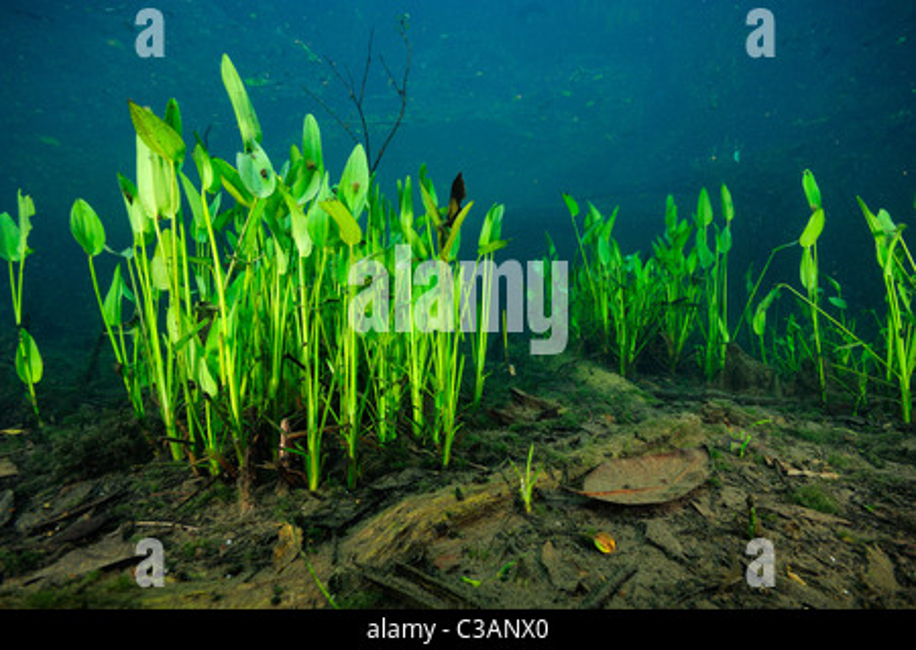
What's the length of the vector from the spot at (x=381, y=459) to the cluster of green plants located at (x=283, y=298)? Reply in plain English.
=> The vector from the spot at (x=381, y=459) to the cluster of green plants located at (x=283, y=298) has a length of 268mm.
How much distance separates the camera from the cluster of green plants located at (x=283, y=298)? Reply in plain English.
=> Seen from the camera, the cluster of green plants located at (x=283, y=298) lies at a depth of 675mm.
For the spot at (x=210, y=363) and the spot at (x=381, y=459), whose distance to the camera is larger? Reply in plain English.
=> Given the spot at (x=210, y=363) and the spot at (x=381, y=459), the farther one from the lens is the spot at (x=381, y=459).
